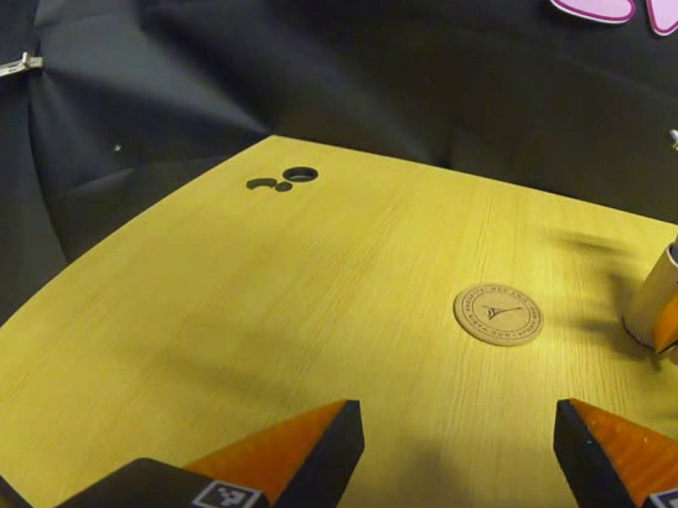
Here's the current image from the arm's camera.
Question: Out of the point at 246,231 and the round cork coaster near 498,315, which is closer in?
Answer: round cork coaster near 498,315

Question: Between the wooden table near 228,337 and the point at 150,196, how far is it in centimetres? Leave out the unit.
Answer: 45.7

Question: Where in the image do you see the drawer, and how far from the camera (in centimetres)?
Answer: Can't see any drawer

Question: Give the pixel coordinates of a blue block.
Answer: Not in frame

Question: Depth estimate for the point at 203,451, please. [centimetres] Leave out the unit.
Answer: 23.6

